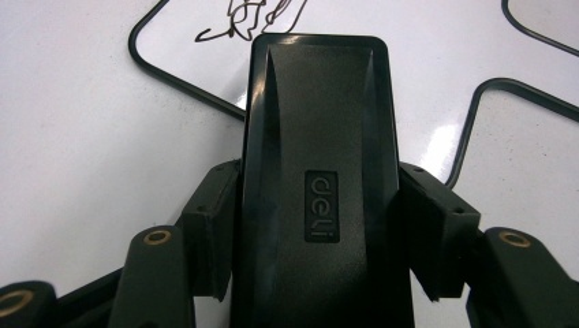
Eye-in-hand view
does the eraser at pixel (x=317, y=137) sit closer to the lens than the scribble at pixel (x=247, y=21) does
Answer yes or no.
Yes
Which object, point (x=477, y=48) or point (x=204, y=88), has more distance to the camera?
Point (x=477, y=48)
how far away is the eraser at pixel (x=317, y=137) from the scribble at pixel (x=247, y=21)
9.8 cm
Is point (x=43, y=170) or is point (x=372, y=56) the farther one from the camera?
Point (x=43, y=170)
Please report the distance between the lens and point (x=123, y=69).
13.8 cm
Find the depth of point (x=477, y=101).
14.3 cm
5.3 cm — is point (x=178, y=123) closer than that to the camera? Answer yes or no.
No
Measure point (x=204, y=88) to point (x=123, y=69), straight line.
4.1 cm
